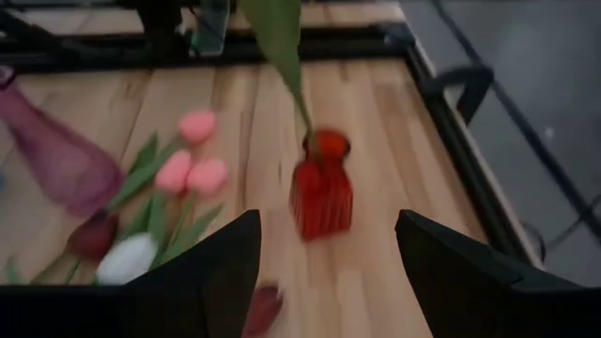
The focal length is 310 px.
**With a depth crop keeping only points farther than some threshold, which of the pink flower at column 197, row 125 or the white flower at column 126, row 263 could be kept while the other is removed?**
the pink flower

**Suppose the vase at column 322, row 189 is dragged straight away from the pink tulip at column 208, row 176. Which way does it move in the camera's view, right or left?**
right

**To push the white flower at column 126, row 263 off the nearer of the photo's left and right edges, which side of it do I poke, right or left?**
right

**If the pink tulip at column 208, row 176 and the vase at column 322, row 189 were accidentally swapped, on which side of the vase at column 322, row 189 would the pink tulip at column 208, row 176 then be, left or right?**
right

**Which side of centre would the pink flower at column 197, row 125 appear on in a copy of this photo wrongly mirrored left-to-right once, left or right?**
right

